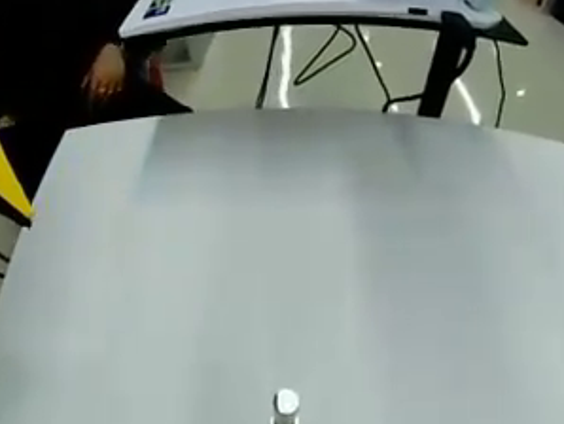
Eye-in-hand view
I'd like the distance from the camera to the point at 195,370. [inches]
8.8
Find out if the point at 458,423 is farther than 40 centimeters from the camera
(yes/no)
No
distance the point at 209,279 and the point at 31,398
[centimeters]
14.9
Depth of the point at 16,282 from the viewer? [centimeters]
26.4
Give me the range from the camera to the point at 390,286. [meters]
0.263
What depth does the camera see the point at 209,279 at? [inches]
10.4
